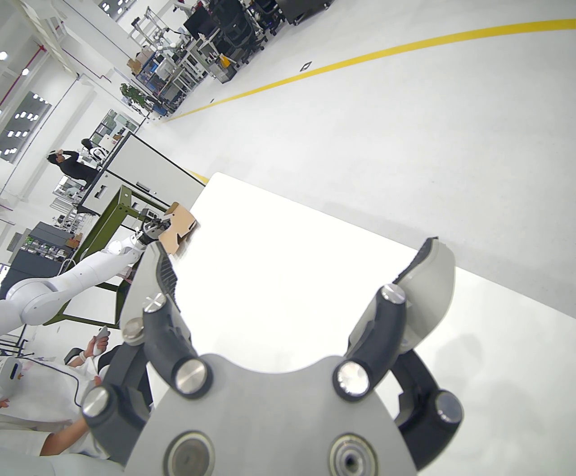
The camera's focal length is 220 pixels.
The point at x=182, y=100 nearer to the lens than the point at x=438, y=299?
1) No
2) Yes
1
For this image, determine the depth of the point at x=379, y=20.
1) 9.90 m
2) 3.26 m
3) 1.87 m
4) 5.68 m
3
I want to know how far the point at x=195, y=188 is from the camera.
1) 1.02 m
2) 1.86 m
2
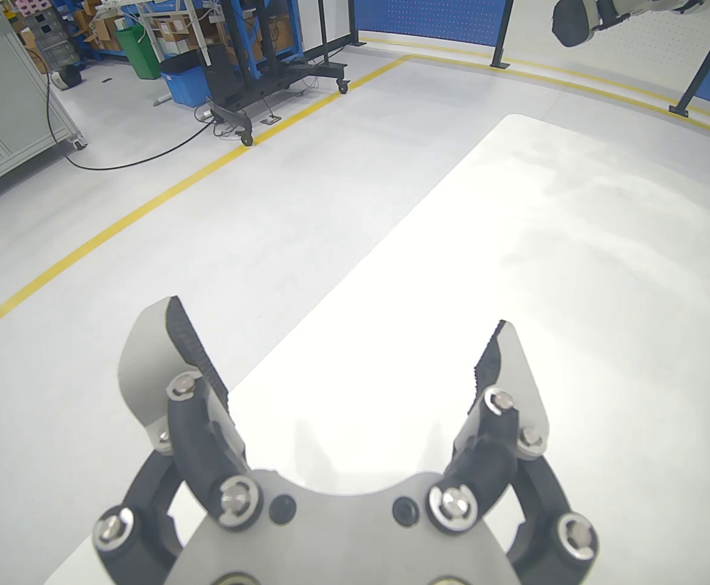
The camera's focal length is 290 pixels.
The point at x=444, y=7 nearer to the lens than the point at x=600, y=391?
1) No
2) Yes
1
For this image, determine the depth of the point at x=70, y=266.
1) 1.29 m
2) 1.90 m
1
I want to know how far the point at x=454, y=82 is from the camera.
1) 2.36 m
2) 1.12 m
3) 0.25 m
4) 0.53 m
1
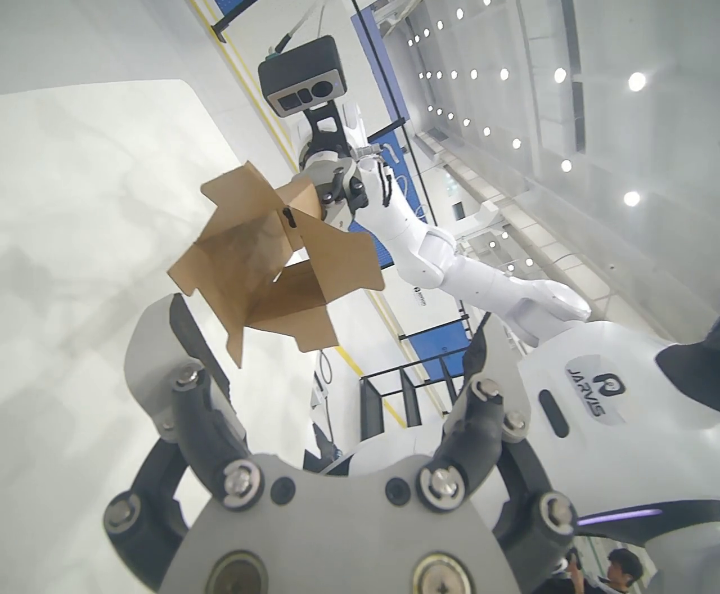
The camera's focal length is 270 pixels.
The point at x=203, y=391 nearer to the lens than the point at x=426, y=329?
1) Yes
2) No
1
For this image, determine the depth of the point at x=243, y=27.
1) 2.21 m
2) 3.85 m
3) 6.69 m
1
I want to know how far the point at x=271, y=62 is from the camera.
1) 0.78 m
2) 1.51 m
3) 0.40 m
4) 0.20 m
4
